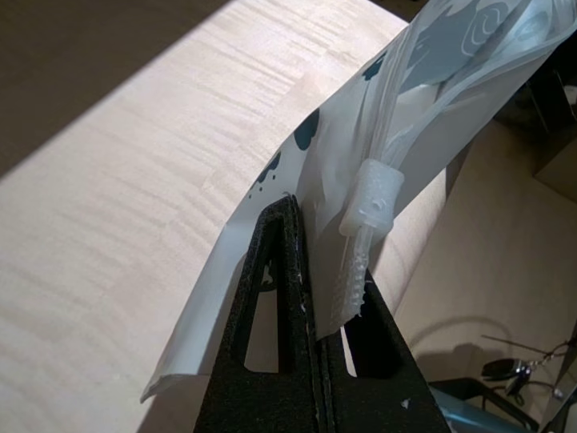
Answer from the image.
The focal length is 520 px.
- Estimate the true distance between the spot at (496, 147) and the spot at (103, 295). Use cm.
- around 154.9 cm
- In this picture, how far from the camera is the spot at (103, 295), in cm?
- around 23.8 cm
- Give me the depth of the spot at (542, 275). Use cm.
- around 138.6 cm
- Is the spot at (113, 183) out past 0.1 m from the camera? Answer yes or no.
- yes
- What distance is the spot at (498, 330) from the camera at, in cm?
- around 124.5 cm
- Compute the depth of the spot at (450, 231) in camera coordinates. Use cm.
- around 135.7 cm
